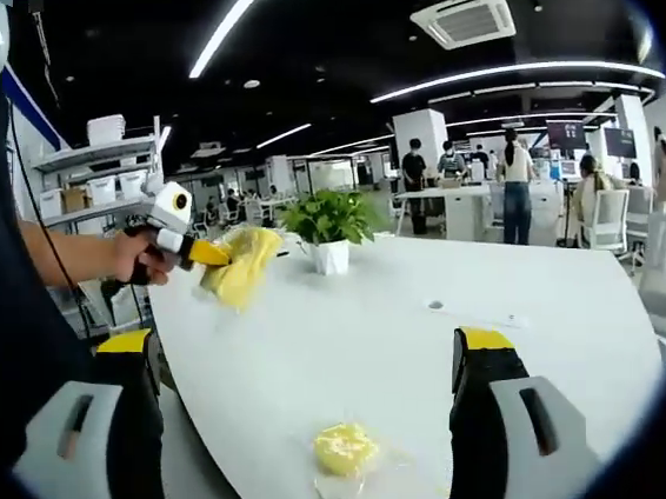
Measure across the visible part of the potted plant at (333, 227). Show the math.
Physical size ≈ 27.8 cm
Edge pixels: (308, 246), (367, 202)
Size in the image = √((367 − 308)² + (246 − 202)²) = 74 px
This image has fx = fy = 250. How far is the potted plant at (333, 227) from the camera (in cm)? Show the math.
Distance = focal length × physical size / size in the image = 250 × 27.8 / 74 = 93.9 cm
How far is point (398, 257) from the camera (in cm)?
101.9
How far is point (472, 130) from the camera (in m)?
4.64
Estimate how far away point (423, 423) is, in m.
0.25
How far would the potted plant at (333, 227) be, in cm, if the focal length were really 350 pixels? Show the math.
Distance = focal length × physical size / size in the image = 350 × 27.8 / 74 = 131.5 cm
